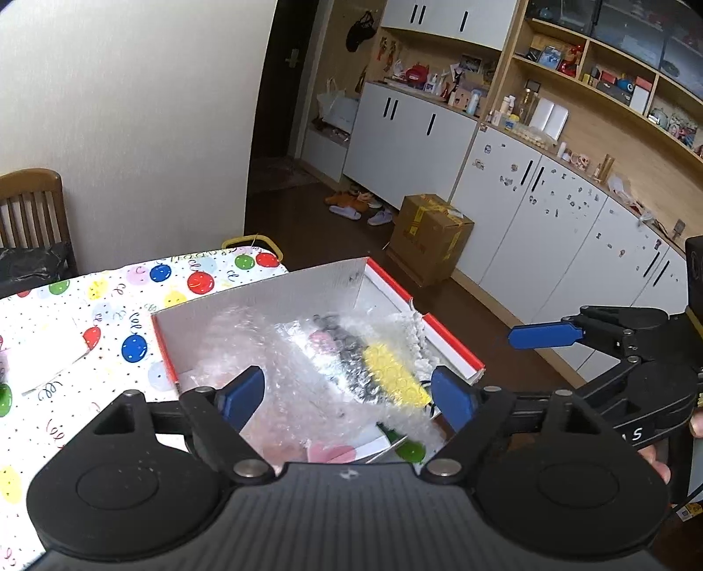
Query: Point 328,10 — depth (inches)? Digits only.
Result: 80.4
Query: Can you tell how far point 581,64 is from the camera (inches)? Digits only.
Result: 41.4
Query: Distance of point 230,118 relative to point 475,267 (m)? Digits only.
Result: 1.567
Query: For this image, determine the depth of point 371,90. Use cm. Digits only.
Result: 208.5
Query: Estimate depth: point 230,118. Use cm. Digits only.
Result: 103.0
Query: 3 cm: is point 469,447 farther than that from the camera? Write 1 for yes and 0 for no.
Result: 1
